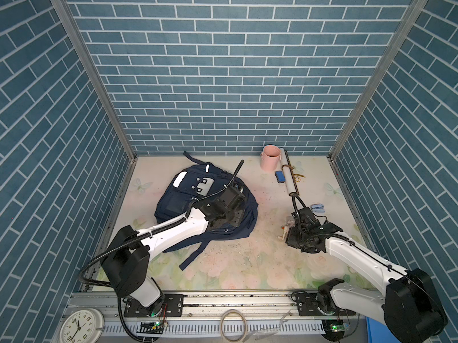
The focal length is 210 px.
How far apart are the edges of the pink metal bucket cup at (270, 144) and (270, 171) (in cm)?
14.8
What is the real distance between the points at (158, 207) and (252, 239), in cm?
44.0
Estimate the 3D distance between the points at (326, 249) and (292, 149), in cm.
75.5
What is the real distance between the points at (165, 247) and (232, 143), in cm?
82.0
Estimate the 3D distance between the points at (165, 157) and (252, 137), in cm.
52.8
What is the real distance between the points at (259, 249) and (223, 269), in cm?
17.2
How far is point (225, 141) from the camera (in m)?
1.200
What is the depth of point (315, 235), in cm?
62.2
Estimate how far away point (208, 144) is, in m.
1.213
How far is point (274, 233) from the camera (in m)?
0.935
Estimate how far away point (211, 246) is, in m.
0.894
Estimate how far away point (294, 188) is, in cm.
105.7
